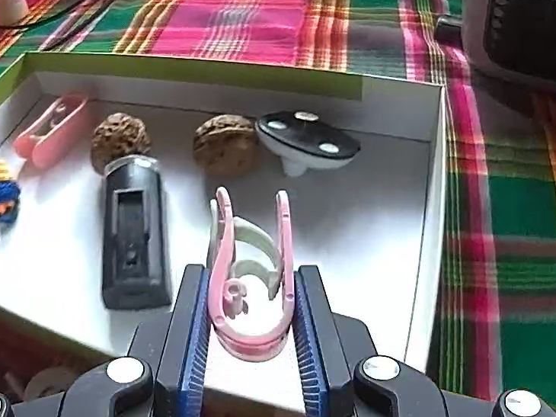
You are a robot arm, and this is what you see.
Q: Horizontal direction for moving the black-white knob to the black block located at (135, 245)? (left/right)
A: left
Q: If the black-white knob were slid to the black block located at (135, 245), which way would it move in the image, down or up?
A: down
